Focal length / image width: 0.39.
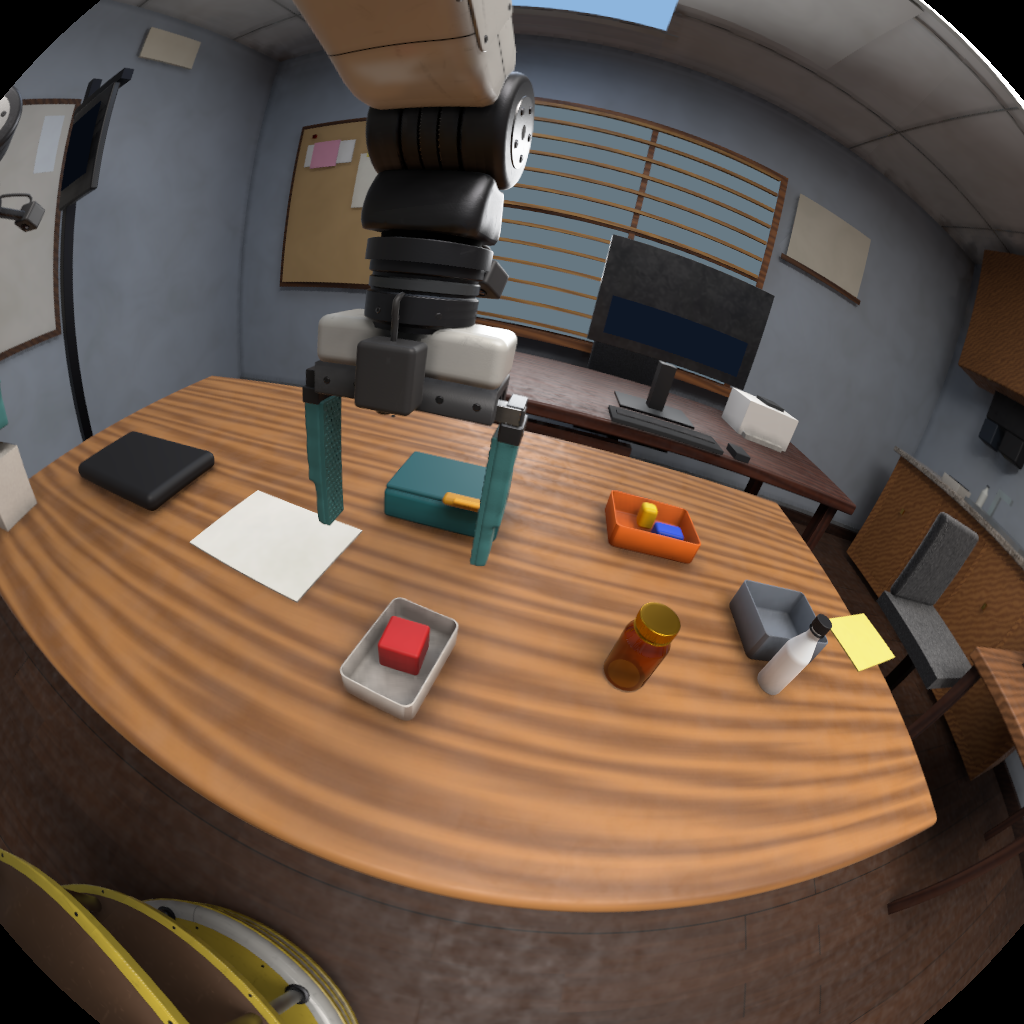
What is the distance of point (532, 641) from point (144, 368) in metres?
2.992

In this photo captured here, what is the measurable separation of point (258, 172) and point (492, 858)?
384.4 centimetres

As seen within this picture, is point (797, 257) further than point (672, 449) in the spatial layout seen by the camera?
Yes

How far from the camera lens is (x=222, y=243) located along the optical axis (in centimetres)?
193.2

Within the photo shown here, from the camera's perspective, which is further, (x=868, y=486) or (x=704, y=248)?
(x=868, y=486)

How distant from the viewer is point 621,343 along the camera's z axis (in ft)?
4.236

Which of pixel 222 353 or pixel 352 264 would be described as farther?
pixel 222 353

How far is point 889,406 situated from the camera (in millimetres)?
2092

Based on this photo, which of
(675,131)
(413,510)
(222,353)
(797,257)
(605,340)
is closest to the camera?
(413,510)

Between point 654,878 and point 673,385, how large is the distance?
2.669 m

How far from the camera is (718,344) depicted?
4.008 feet

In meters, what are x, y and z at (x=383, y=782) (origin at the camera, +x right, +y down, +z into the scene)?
(-0.113, 0.237, 0.278)

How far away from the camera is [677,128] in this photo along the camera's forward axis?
146.9 cm

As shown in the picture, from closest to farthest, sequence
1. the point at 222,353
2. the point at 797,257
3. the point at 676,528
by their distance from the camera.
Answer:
the point at 676,528 → the point at 797,257 → the point at 222,353

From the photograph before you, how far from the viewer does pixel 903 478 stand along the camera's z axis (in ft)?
6.068

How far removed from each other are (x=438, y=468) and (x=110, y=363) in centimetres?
261.4

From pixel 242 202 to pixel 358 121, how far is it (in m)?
1.132

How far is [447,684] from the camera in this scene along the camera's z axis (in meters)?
0.381

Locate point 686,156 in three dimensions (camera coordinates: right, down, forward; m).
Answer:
(1.040, -2.118, 1.515)

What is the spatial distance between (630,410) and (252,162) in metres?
3.428

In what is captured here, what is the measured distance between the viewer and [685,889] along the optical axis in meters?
0.216

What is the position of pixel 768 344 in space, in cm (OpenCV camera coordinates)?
(174.4, -113.9, 213.3)

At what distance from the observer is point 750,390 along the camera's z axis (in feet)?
7.642
